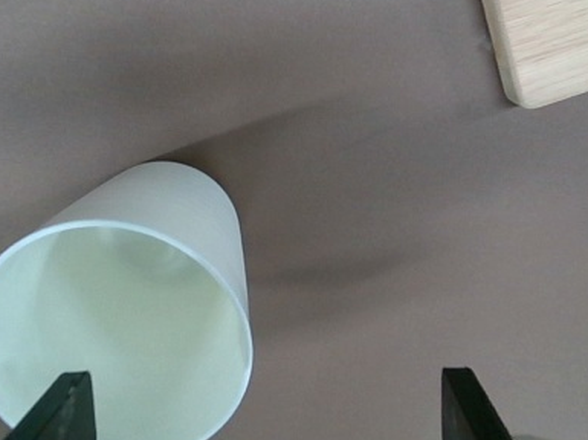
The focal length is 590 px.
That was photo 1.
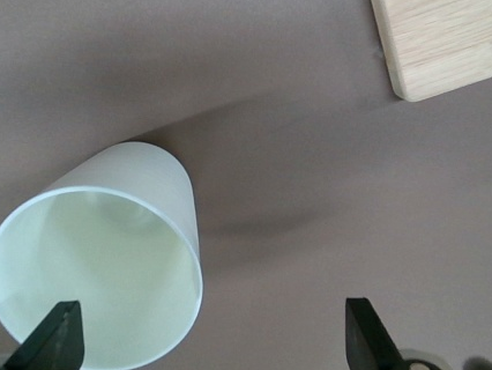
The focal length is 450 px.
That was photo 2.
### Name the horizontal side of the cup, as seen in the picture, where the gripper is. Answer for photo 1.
right

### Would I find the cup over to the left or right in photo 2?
left

